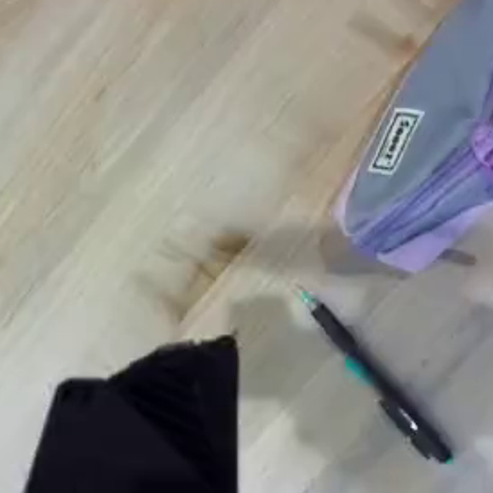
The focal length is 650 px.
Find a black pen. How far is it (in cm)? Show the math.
Location: (376, 371)
Opposite edges: (301, 294), (446, 462)
Size in pixels = sqrt((446 - 301)^2 + (462 - 294)^2) = 222 px
True size ≈ 14.0 cm
Depth = focal length * true size / size in pixels = 650 * 14.0 / 222 = 41.0 cm
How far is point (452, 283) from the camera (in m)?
0.42
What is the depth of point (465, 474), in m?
0.42
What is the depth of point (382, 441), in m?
0.43
